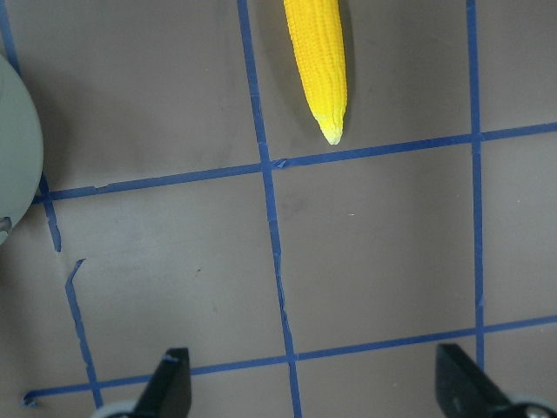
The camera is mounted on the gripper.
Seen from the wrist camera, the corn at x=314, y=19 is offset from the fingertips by 1.8 cm right.
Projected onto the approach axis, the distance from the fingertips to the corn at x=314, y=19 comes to 23.9 cm.
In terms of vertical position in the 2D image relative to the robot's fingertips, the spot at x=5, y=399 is further down.
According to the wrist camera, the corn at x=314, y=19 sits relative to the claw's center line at 21.2 cm up.
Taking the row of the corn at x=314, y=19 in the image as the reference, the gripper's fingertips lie below it.
